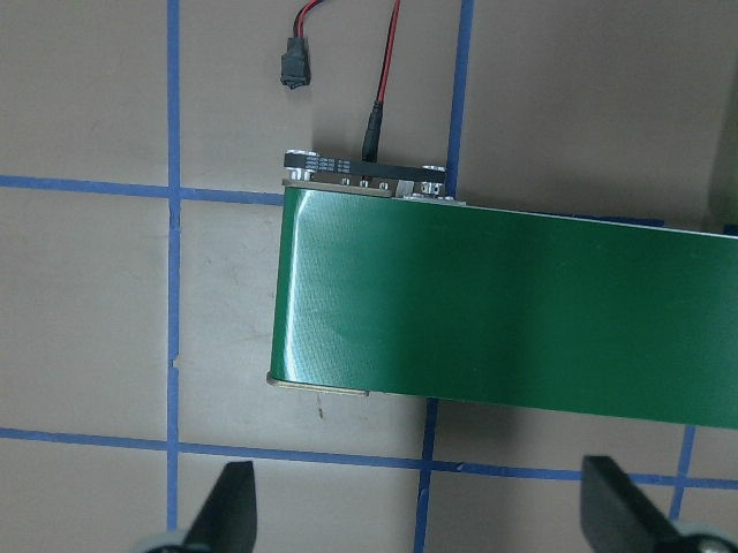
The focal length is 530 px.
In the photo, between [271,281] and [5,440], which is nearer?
[271,281]

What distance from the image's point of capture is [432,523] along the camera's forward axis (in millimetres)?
518

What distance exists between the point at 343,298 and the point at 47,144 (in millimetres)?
298

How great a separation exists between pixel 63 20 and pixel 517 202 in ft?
1.357

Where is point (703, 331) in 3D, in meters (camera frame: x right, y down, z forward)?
(0.252, 0.040, 0.405)

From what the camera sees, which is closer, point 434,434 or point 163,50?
point 163,50

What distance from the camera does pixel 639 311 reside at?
0.403 m

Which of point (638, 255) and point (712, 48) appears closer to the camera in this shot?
point (638, 255)

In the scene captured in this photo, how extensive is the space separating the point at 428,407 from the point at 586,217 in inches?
8.72

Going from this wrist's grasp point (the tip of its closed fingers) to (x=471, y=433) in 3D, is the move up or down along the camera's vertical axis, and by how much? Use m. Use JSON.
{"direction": "down", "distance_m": 0.088}

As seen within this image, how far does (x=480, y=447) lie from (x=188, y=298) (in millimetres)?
304

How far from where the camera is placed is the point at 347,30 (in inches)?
17.48

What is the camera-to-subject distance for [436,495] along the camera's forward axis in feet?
1.683

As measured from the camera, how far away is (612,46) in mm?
442

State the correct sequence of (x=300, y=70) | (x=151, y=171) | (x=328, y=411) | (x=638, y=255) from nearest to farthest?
(x=638, y=255) → (x=300, y=70) → (x=151, y=171) → (x=328, y=411)

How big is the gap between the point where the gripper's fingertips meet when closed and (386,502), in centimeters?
38.9

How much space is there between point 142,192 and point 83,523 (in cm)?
33.3

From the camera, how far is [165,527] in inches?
20.65

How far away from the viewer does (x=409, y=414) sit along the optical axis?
49.9 cm

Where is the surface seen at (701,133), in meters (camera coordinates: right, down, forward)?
(0.280, -0.124, 0.452)

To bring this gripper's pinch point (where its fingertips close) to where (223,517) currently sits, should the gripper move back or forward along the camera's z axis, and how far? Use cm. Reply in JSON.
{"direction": "back", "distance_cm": 4.4}

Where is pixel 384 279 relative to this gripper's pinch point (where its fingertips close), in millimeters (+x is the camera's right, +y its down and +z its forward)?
(-3, -57, 243)

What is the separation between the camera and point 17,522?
52.6 centimetres

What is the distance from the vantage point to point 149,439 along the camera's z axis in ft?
1.671

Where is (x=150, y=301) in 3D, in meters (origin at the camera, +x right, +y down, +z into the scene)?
(-0.202, 0.021, 0.486)

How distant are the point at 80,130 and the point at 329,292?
0.266 m

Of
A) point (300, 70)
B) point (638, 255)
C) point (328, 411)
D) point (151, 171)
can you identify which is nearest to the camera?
point (638, 255)
